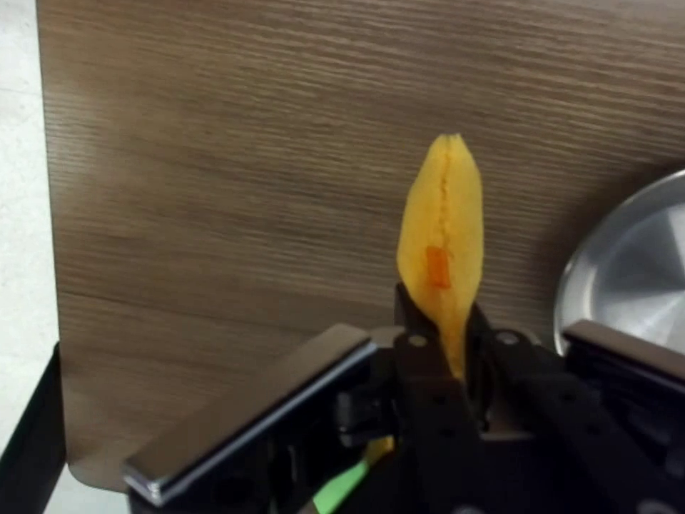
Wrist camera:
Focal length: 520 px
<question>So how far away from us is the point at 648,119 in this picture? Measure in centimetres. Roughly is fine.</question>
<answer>Around 22 cm</answer>
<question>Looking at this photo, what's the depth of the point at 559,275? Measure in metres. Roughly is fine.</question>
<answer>Around 0.26 m</answer>
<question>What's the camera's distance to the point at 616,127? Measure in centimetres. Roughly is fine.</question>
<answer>Around 23 cm</answer>
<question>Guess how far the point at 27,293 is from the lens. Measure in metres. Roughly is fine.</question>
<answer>Around 1.20 m</answer>
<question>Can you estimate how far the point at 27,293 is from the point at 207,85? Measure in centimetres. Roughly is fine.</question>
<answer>Around 117 cm</answer>
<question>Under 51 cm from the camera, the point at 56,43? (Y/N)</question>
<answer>Y</answer>
